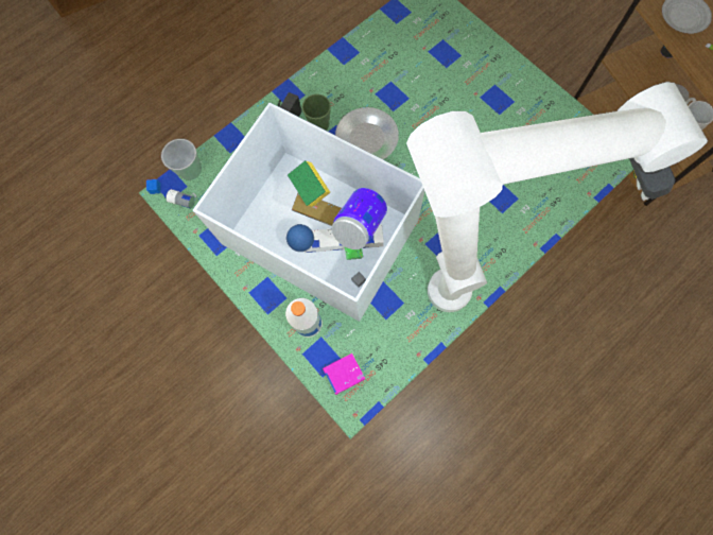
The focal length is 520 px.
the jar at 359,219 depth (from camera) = 3.6 ft
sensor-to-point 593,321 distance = 6.1 ft
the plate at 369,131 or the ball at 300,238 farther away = the plate
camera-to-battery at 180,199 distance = 4.3 ft
